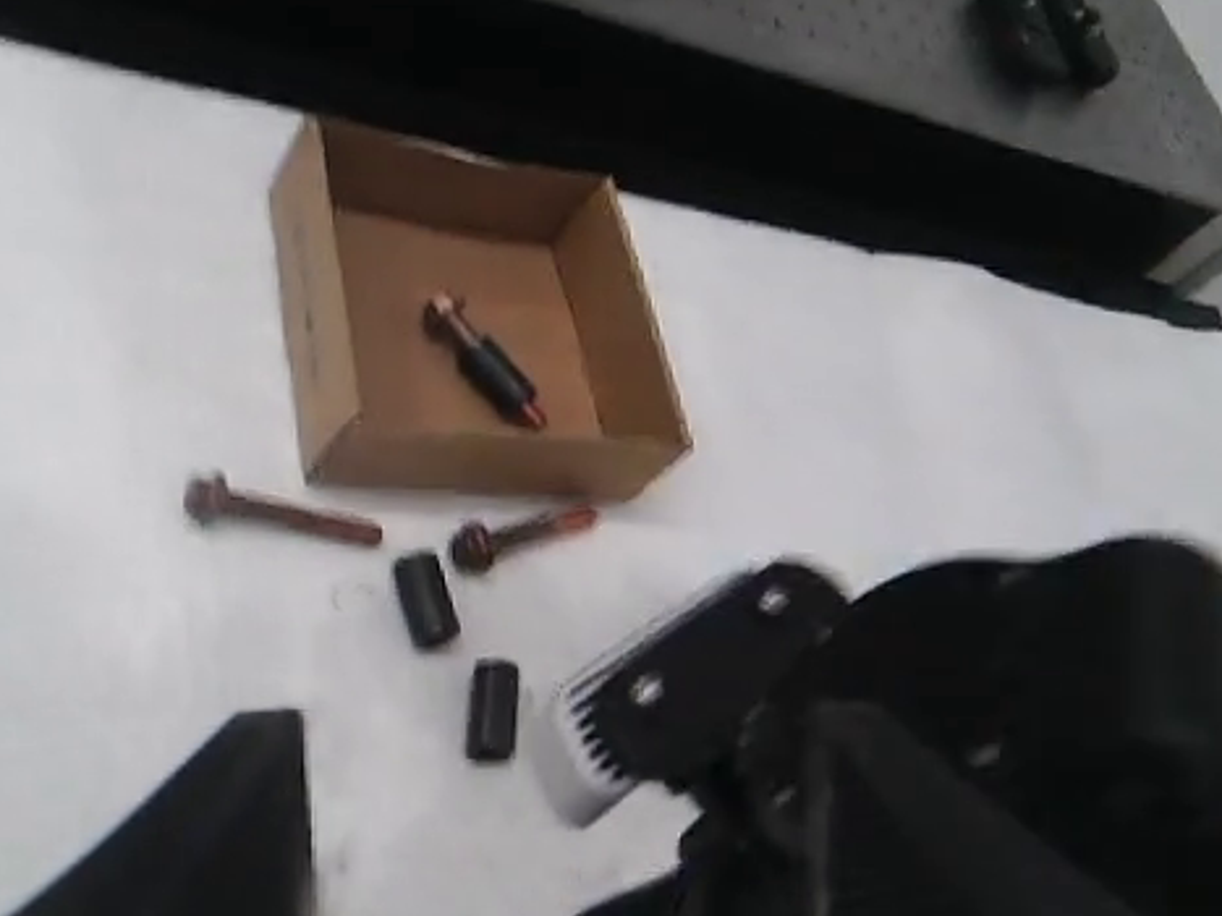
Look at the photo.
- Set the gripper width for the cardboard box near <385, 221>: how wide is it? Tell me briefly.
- About 15.7 cm.
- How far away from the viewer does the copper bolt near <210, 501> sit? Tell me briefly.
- It's 45.0 cm away.
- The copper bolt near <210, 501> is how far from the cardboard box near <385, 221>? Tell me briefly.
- Looks like 18.2 cm.
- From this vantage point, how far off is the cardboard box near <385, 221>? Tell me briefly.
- It's about 57.8 cm away.
